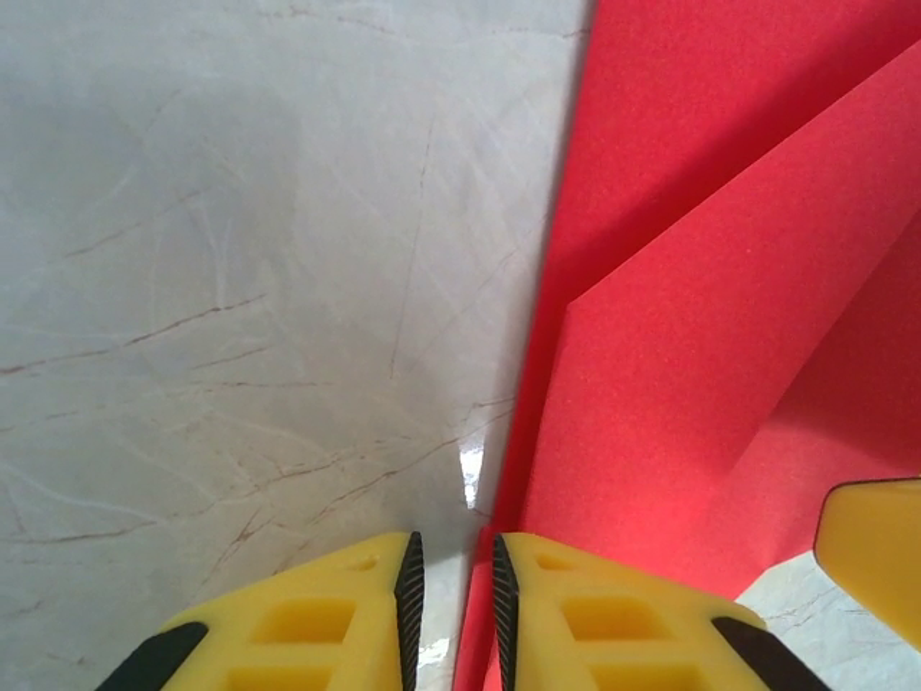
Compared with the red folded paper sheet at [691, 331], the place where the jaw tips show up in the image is lower.
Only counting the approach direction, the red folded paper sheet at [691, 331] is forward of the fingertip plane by 0.027 meters.
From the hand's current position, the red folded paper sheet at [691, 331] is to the right.
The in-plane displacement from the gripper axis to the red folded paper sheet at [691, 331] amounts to 0.044 meters to the right and 0.029 meters up.
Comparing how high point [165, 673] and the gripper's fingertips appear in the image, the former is lower.
